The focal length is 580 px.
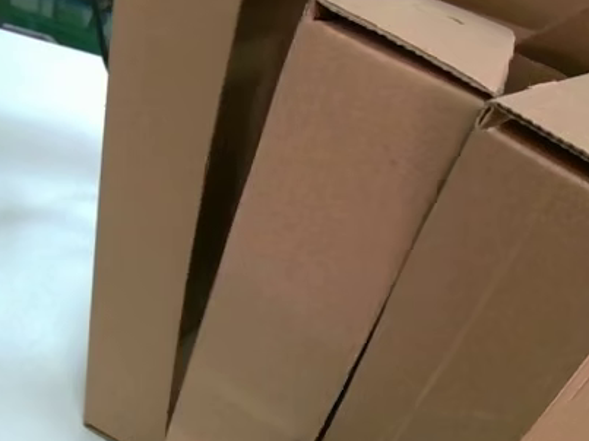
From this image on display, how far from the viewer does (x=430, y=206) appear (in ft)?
0.434

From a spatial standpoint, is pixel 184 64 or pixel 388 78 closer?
pixel 388 78

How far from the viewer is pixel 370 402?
15.4 centimetres

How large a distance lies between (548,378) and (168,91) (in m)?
0.144

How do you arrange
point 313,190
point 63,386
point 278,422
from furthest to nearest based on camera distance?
point 63,386 > point 278,422 > point 313,190

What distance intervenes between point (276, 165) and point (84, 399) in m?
0.207

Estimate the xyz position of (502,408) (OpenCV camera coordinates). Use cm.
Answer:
(5.1, 4.7, 13.6)

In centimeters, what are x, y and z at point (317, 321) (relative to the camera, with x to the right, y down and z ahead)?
(0.7, 2.8, 15.7)

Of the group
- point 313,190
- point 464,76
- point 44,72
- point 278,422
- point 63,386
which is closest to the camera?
point 464,76

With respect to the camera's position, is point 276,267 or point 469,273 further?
point 276,267

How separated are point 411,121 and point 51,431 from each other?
9.24 inches

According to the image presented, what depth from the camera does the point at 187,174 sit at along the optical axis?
0.203 meters

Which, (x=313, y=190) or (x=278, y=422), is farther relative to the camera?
(x=278, y=422)

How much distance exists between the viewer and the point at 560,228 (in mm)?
116

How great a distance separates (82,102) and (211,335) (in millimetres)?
462

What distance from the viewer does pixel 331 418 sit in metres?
0.168

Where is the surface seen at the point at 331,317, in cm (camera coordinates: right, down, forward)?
(1.0, 2.6, 15.4)

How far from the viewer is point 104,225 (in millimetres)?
228

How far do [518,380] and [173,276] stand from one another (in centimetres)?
13.6

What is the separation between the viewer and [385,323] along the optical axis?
0.145 m

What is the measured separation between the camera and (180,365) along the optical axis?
24.6 centimetres

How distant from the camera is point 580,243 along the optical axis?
11.5cm

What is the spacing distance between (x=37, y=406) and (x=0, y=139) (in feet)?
0.876
